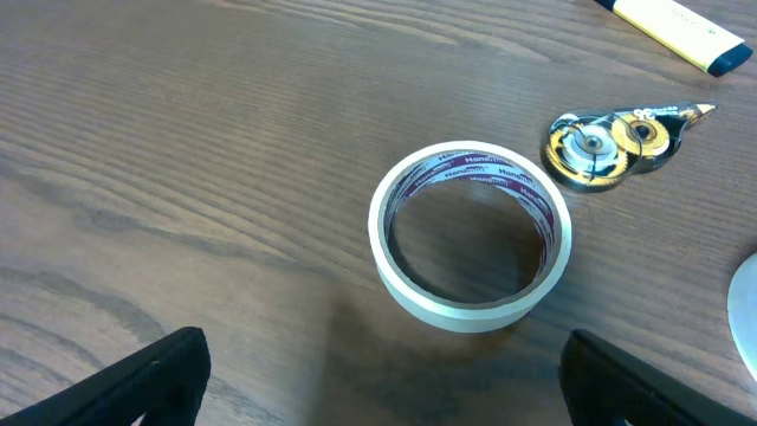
The off-center distance of the tape roll at <470, 234> from the gripper centerline is 46 millimetres to the right.
The approach-axis offset between the TCP and the tape roll at <470, 234> is 101 millimetres.
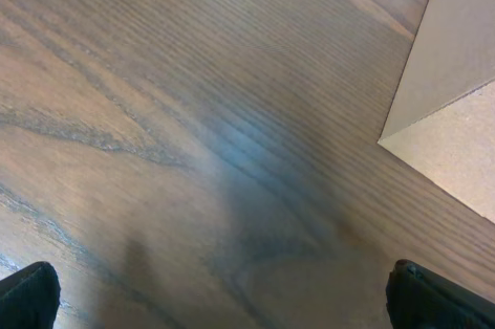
The off-center distance of the container at <489, 144> from the gripper centerline is 137 millimetres to the right.
The approach-axis offset between the TCP and the container at <489, 144> is 90 millimetres.
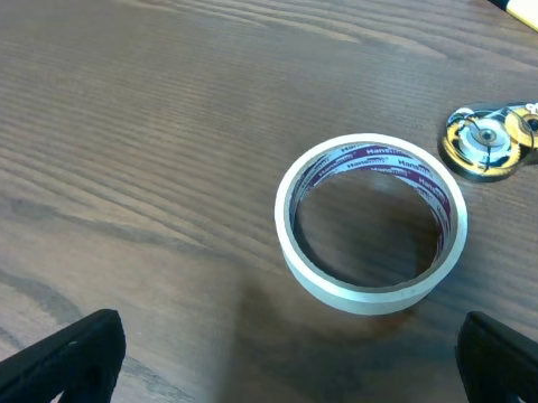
The off-center distance of the dispenser at <509, 130> from the gripper centerline is 125 millimetres to the right.
The approach-axis offset between the TCP and the dispenser at <509, 130> is 129 millimetres.
